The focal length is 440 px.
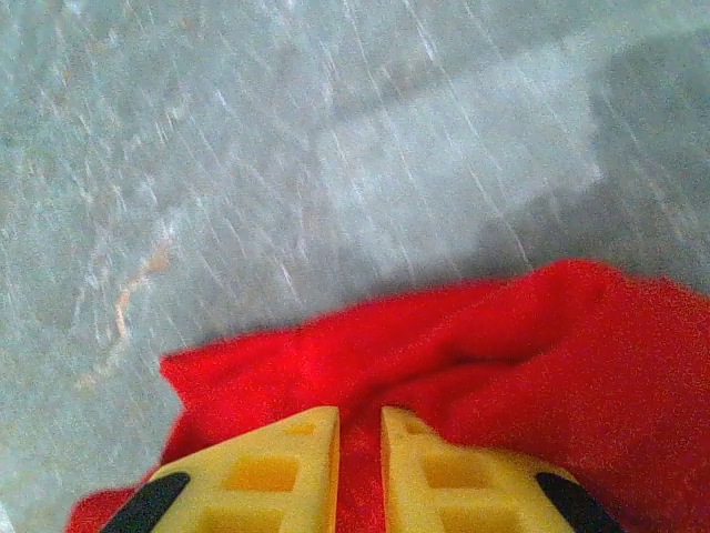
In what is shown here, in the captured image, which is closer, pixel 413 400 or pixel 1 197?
pixel 413 400

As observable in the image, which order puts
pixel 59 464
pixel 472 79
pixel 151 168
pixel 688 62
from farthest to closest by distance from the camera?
pixel 59 464 > pixel 151 168 > pixel 472 79 > pixel 688 62

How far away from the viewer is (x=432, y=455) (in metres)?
0.070

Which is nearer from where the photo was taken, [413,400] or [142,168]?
[413,400]

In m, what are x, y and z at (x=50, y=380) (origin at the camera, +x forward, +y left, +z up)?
(0.307, 0.221, -0.084)

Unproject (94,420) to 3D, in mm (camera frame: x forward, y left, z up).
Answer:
(284, 175, -104)

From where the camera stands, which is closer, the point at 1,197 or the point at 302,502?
the point at 302,502

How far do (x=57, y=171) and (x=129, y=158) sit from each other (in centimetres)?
6.5

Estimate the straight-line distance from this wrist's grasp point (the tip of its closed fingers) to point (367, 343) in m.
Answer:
0.031

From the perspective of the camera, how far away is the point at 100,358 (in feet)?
0.824

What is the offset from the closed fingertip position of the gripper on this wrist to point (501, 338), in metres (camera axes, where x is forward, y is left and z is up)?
(0.002, -0.031, 0.019)

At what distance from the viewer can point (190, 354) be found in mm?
181

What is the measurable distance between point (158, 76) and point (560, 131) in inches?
5.44

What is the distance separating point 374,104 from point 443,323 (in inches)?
2.36

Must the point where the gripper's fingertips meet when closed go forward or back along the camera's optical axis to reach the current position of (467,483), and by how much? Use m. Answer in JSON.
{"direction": "back", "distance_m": 0.023}

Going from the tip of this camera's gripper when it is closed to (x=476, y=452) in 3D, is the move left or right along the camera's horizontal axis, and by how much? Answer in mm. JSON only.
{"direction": "right", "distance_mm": 19}

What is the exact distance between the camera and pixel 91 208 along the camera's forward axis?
0.681ft

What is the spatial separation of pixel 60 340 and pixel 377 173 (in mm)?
261

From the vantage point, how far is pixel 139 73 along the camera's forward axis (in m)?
0.161

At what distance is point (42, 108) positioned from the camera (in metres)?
0.205

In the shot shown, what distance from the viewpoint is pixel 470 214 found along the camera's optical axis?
0.361 feet

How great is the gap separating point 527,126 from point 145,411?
0.241 metres

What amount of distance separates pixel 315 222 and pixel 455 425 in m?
0.081

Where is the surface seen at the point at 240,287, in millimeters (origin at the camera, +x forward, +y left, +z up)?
(166, 46, -9)

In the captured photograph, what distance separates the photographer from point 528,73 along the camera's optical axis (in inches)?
3.71

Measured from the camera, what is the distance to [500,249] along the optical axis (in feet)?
0.356

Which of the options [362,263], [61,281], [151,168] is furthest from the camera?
[61,281]
